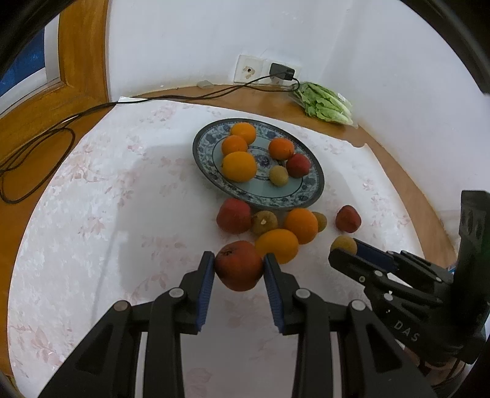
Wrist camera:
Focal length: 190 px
How much jaw opening does the small brown-green fruit seen at (278, 175) require in m?

0.023 m

Which of the blue patterned plate seen at (315, 187) or the wall charger seen at (282, 72) is the shorter distance from the camera?

the blue patterned plate

The red apple seen at (298, 165) is how far from the camera in m?

0.219 m

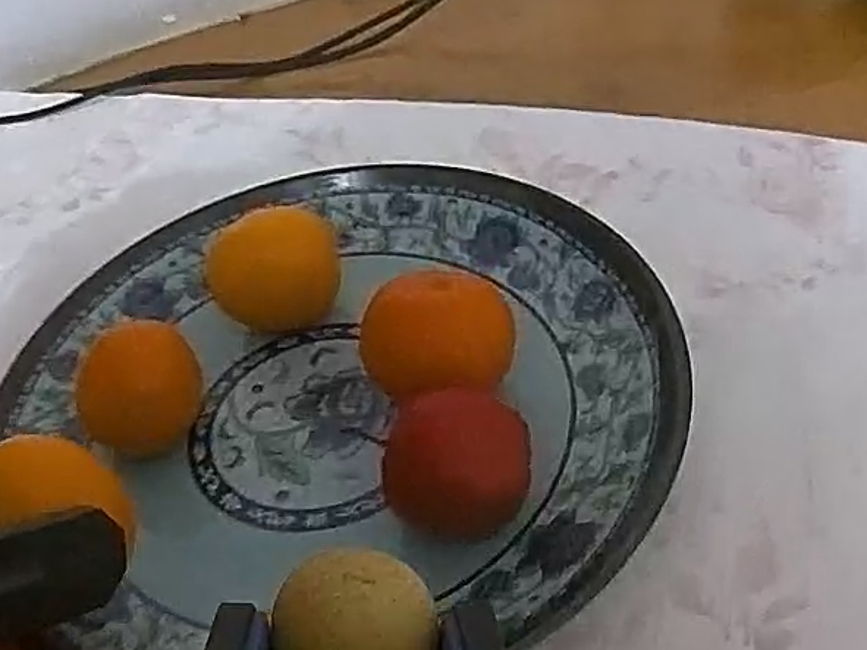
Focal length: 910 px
Which of the red fruit seen at (456, 462) or the blue patterned plate seen at (622, 352) is the shorter distance from the camera?

the red fruit

The yellow-brown round fruit seen at (354, 638) is how far from the camera in m?

0.112 m

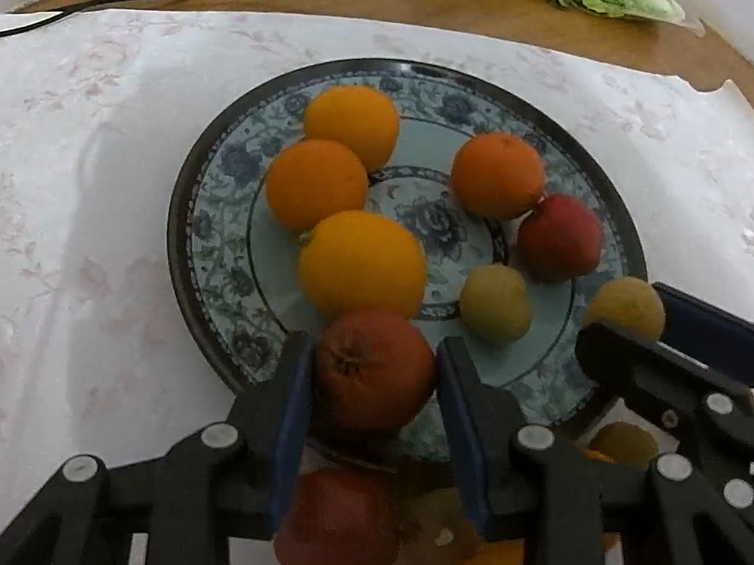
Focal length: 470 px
The yellow-brown fruit seen at (624, 310) is how far from the camera in m?

0.122 m

